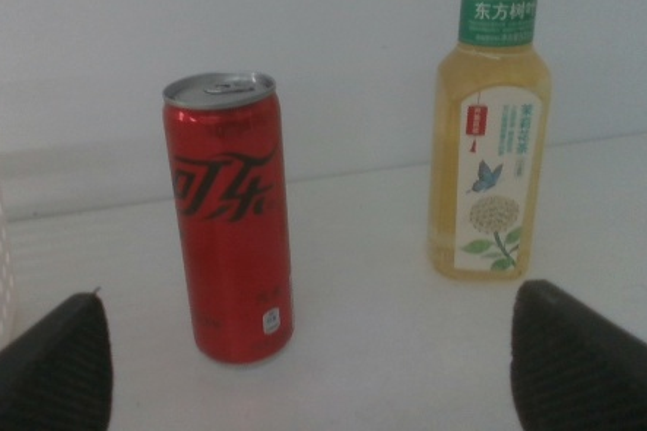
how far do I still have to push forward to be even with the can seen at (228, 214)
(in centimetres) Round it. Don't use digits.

Eighteen centimetres

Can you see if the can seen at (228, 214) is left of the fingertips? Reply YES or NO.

YES

